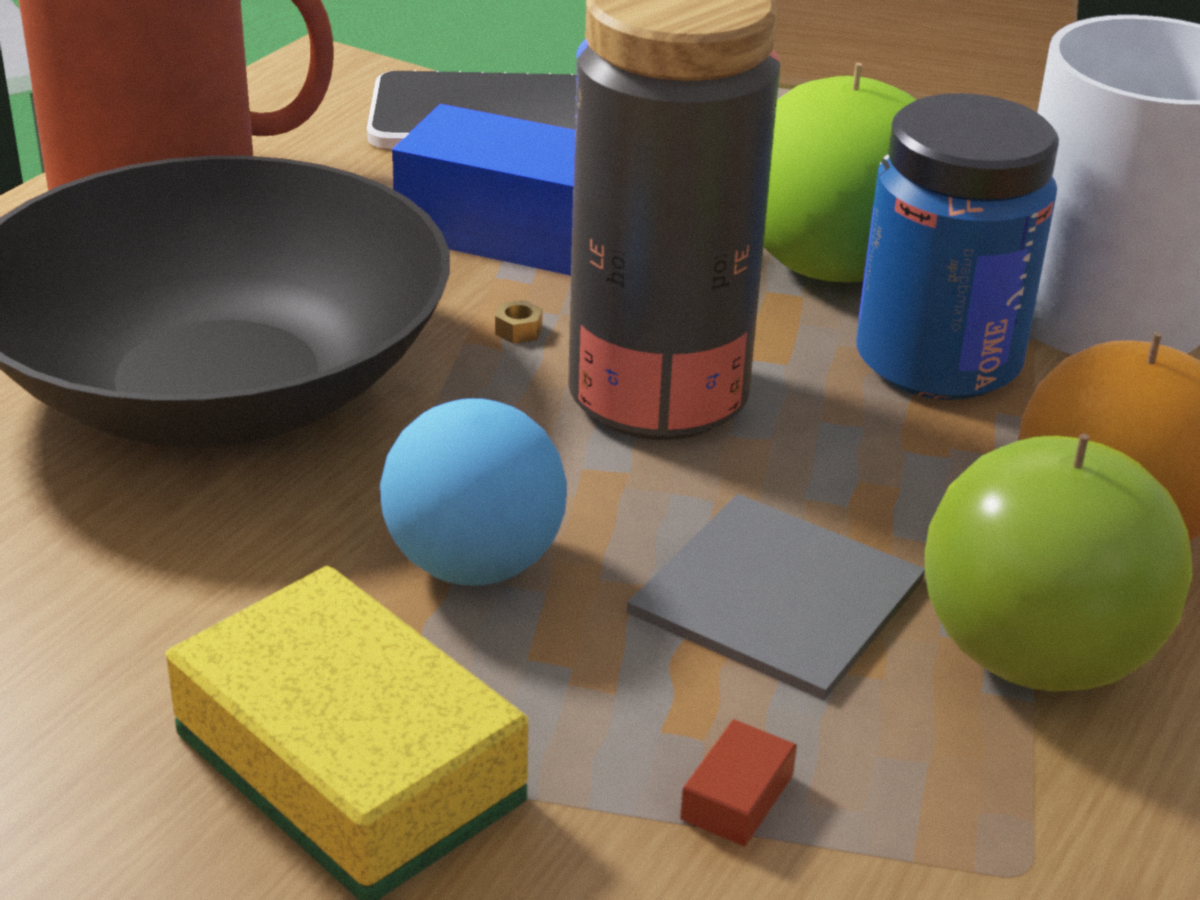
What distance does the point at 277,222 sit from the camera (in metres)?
0.705

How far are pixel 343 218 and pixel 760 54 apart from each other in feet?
0.640

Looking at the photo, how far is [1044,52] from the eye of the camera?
2.119m

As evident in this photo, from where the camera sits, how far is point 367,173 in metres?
0.801

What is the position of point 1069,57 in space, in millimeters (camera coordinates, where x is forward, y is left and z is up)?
(692, -174, 146)

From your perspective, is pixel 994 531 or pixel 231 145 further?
pixel 231 145

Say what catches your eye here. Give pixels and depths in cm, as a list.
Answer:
- nut (518,321): 68.9 cm
- ball (473,492): 54.0 cm

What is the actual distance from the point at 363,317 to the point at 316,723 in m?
0.232

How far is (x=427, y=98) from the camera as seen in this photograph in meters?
0.845

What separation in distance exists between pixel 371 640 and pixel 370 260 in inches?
8.63

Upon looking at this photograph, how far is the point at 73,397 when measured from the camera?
578 millimetres

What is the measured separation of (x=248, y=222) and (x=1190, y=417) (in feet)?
1.152

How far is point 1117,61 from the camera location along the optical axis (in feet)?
2.311

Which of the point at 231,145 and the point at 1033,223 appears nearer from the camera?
the point at 1033,223

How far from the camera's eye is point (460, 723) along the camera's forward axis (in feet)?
1.582

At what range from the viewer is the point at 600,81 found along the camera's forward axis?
0.574 meters

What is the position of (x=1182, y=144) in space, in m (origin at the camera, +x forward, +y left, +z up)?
(0.643, -0.201, 0.105)

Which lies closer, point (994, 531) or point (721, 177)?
point (994, 531)
